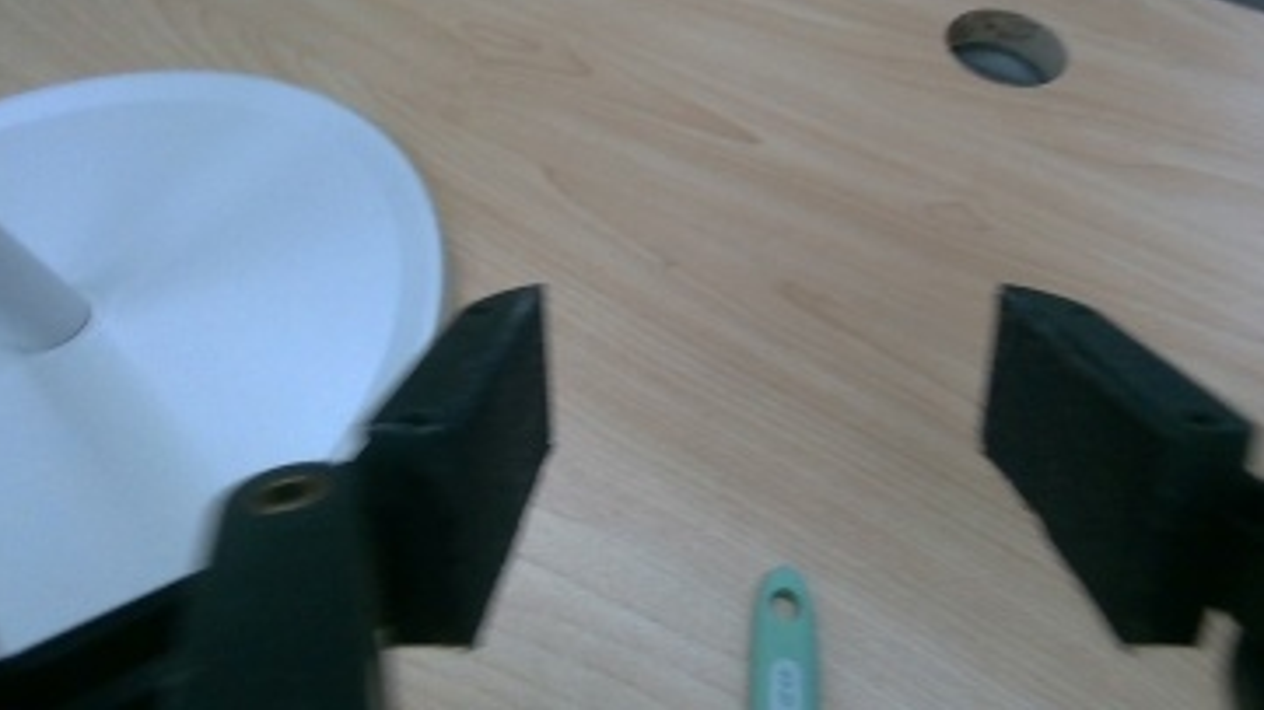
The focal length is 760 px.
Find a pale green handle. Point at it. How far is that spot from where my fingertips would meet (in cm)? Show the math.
Where the fingertips would meet: at (766, 334), depth ≈ 11.2 cm
Pale green handle: at (779, 652), depth ≈ 17.2 cm
Ahead = object depth − fingertip depth = 17.2 − 11.2 = 6.0 cm
Right of the fingertips ≈ 0.8 cm
Down from the fingertips ≈ 7.6 cm
Straight-line distance = √(ahead² + right² + down²) = √(6.0² + 0.8² + 7.6²) = 9.7 cm
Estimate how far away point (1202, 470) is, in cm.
6.7
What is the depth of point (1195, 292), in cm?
24.3
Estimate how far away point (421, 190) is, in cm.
24.1
